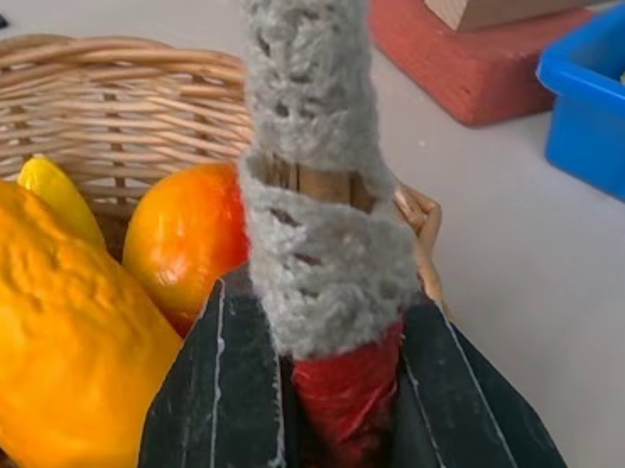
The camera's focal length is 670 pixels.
Input: Depth to the basket handle at [308, 195], please.
Output: 61 millimeters
Input: What's the camera depth reading for point [159, 347]?
Output: 155 millimeters
Input: Please tell me the depth of point [404, 266] as seen from the camera.
Output: 65 millimeters
Input: Tell me how much more distant point [21, 146] is than point [32, 364].
Output: 76 millimeters
Input: How far is point [423, 335] from me, looking through this camera?
Output: 73 millimeters
Input: How far is point [421, 212] from me, looking through this camera?
Output: 185 millimeters
Input: How far into the scene is point [313, 191], counting from the camera?
Output: 61 millimeters
